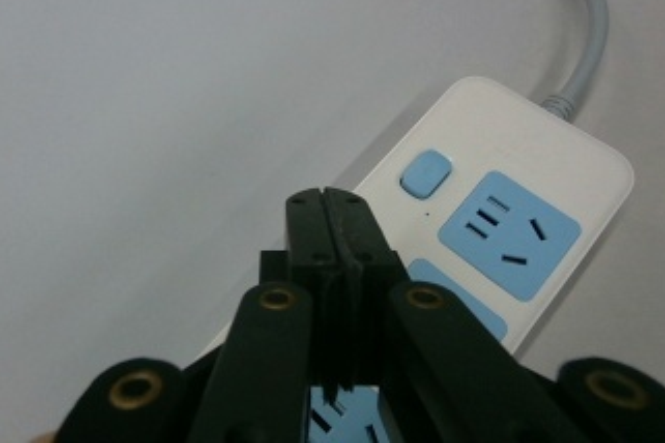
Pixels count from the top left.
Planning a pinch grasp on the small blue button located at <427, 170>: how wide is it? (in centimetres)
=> 1.2 cm.
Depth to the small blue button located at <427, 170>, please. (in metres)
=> 0.161 m.
